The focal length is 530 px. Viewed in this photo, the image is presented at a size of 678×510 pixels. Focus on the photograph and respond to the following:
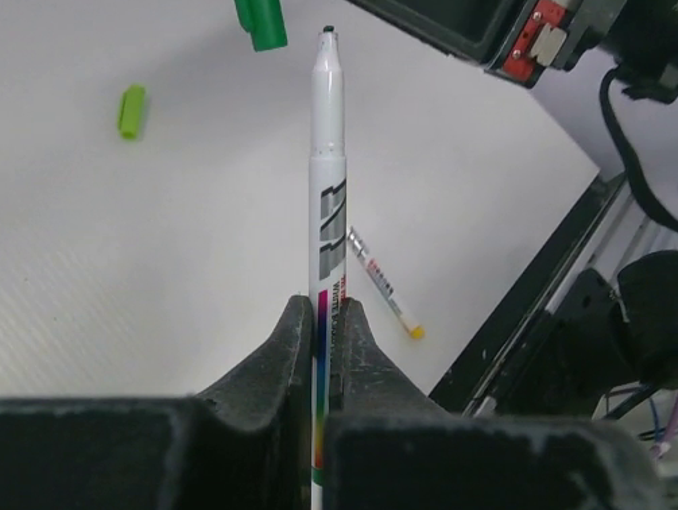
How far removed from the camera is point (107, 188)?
1.118 feet

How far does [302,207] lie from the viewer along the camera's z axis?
0.399m

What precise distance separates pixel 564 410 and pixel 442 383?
10.1cm

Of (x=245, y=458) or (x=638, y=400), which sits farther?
(x=638, y=400)

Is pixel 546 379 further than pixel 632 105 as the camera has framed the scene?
No

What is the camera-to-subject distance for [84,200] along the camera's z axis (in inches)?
13.03

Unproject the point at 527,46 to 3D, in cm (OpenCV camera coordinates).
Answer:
(5.1, -5.6, 13.9)

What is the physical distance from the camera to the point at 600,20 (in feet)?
0.443

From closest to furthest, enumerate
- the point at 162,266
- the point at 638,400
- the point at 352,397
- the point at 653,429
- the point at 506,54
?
the point at 352,397, the point at 506,54, the point at 162,266, the point at 638,400, the point at 653,429

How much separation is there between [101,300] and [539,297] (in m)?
0.356

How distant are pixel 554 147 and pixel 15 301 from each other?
52.7 cm

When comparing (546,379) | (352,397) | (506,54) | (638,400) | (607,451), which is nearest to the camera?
(607,451)

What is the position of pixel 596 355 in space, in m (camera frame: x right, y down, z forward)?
(0.195, 0.076, 0.394)

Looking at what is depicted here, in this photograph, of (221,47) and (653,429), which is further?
(653,429)

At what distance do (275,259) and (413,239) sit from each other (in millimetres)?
123

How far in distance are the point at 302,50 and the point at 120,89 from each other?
0.169 meters

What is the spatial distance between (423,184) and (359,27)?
0.179 meters

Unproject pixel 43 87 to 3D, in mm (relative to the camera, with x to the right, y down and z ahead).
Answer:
(-196, -112, 352)

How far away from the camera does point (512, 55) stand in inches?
5.55

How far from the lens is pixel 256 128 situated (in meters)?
0.412

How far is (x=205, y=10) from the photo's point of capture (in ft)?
1.448

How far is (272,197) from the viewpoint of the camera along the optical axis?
0.391m

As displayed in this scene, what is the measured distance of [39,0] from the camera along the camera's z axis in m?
0.378
